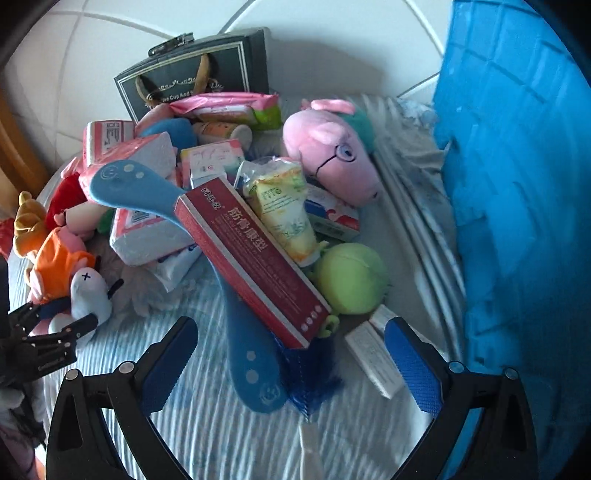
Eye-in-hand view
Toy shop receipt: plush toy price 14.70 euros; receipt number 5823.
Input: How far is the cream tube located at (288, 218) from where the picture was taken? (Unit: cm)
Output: ~16.1 centimeters
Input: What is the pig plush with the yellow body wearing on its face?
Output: The pig plush is pink, and it wears glasses.
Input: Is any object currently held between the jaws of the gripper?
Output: No, the gripper's jaws are open and hold nothing.
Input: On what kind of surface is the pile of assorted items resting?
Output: The items are resting on a pale, striped, wrinkled fabric.
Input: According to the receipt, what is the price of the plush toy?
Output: The price of the plush toy is 14.70 euros.
